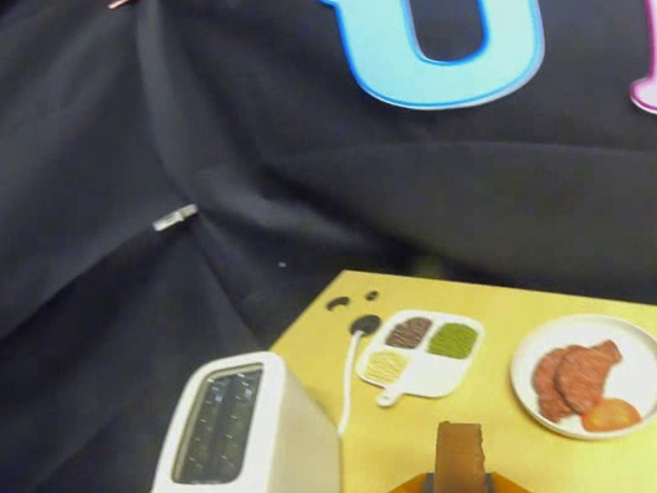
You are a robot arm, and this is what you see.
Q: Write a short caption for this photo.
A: A yellow tabletop with food items and a white appliance stands before a dark cloth backdrop.
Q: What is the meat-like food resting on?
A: The meat-like food is on a round white plate.
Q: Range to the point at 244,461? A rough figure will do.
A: 275 millimeters.
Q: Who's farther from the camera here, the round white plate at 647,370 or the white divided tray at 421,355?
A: the white divided tray
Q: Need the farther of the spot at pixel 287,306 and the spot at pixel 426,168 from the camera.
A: The spot at pixel 287,306 is deeper.
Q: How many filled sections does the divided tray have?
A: Three
